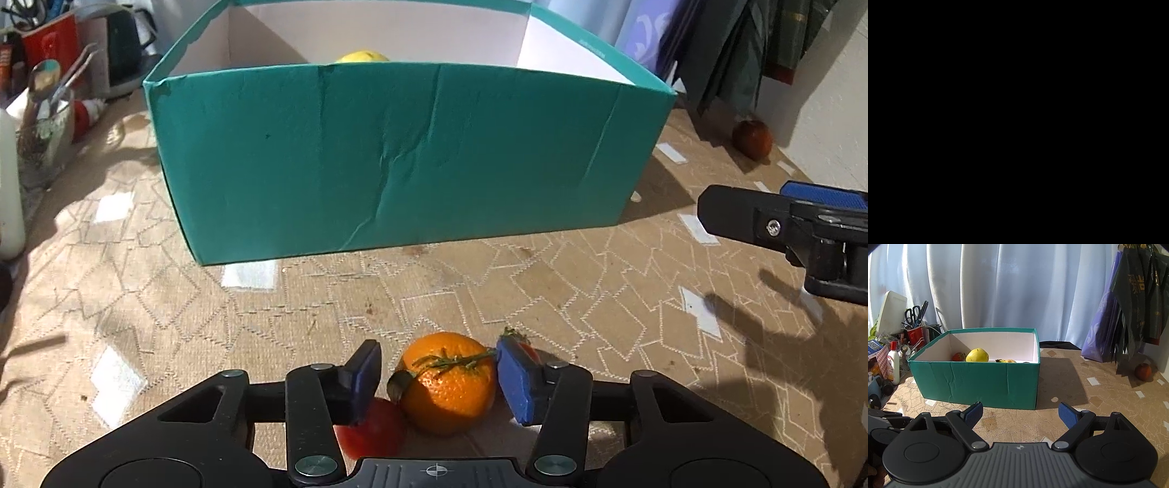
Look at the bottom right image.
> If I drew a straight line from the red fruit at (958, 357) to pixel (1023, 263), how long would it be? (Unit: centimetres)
Best guess: 43.3 centimetres.
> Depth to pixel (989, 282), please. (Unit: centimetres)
Pixel (989, 282) sits about 47.3 centimetres away.
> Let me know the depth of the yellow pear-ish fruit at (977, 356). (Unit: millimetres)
I'd estimate 376 millimetres.
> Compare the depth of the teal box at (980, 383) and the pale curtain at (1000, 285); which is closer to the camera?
the teal box
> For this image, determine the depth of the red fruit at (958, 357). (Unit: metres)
Approximately 0.426 metres.
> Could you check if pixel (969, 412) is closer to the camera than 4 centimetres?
No
